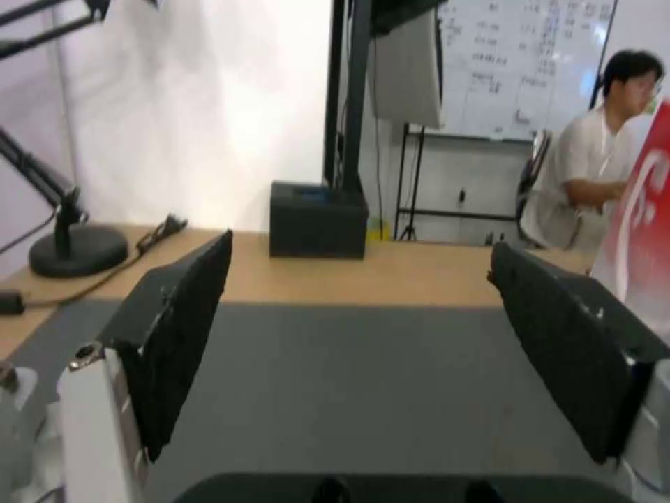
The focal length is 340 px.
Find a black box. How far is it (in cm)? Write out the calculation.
Pixel: (317, 221)
Opposite edges: (270, 219), (366, 221)
Apparent size = sqrt((366 - 270)**2 + (221 - 219)**2) = 96 px
Physical size ~ 19.5 cm
Distance = focal length * physical size / apparent size = 340 * 19.5 / 96 = 69.1 cm
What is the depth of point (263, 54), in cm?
71.5
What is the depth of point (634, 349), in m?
0.075
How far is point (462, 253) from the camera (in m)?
0.816
